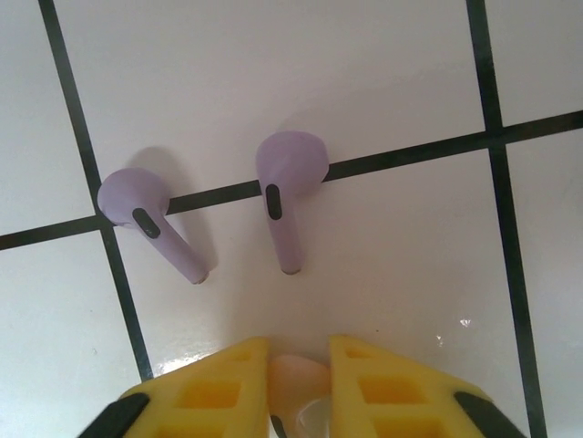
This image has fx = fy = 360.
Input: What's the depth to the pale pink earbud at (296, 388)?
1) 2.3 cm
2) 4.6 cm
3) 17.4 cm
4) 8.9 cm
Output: 4) 8.9 cm
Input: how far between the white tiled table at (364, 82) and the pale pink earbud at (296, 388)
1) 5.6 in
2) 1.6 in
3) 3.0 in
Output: 3) 3.0 in
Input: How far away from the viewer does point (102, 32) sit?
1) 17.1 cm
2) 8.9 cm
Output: 2) 8.9 cm
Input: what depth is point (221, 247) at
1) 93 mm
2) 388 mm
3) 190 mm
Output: 1) 93 mm
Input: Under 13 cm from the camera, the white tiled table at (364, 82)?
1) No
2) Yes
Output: 2) Yes
